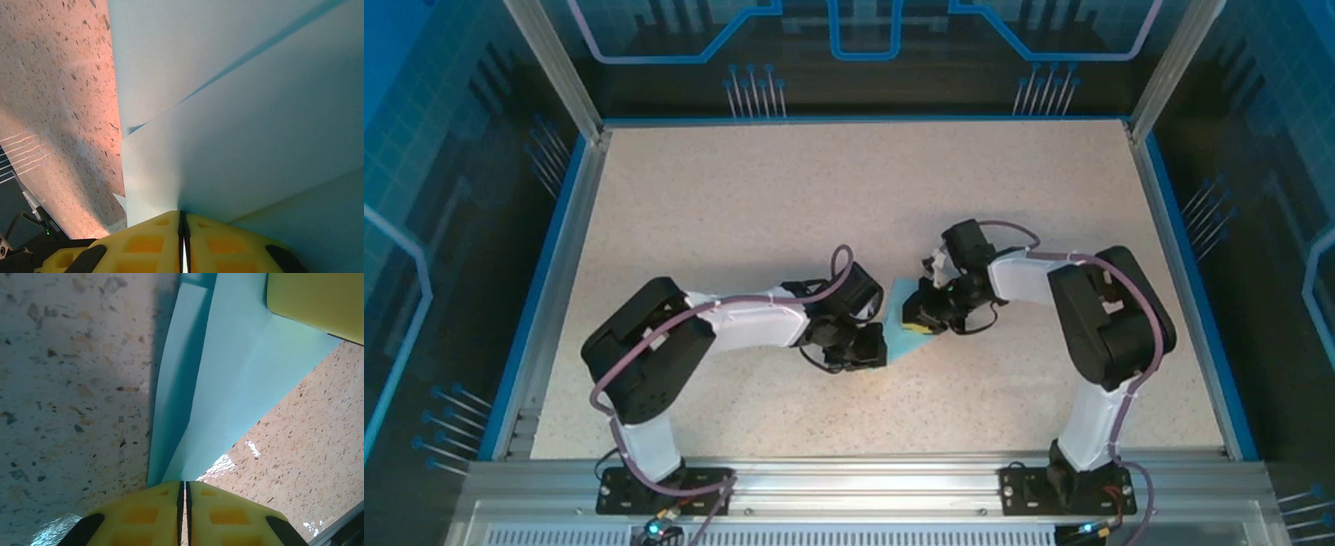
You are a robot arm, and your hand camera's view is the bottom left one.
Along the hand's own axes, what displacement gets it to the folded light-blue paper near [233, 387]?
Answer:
right 0.019 metres, up 0.040 metres and forward 0.018 metres
